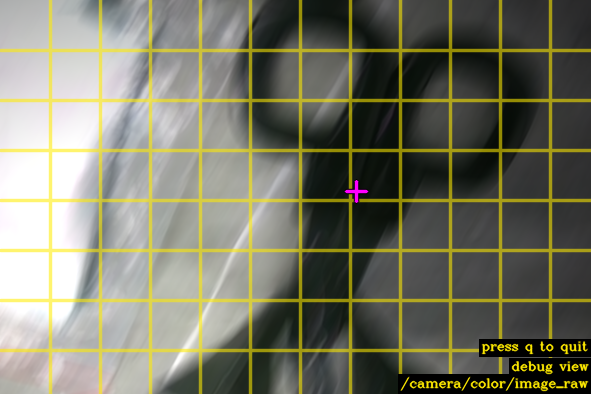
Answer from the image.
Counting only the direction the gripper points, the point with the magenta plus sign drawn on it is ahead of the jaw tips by 0.008 meters.
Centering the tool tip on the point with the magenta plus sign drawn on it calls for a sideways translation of 0.012 meters right.
